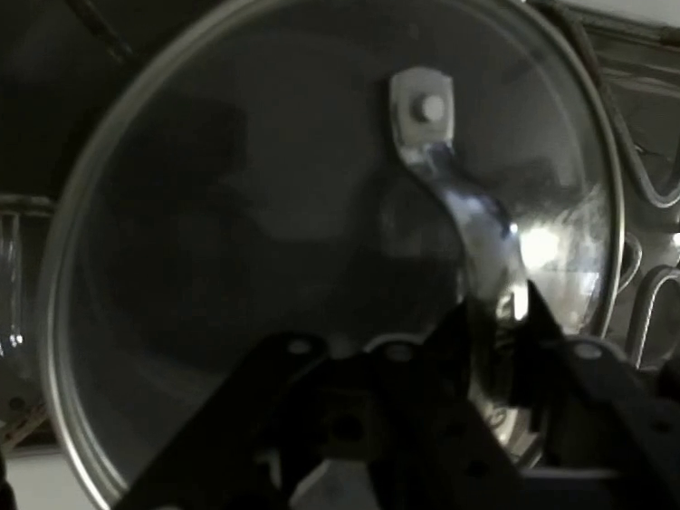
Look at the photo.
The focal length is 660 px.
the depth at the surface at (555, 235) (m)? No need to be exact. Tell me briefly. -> 0.19 m.
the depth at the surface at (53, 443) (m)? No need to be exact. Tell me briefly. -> 0.29 m.
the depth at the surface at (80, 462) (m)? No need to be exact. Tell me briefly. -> 0.16 m.
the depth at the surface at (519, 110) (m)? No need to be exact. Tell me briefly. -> 0.18 m.
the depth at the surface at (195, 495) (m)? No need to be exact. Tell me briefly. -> 0.09 m.
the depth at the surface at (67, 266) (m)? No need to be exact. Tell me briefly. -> 0.15 m.
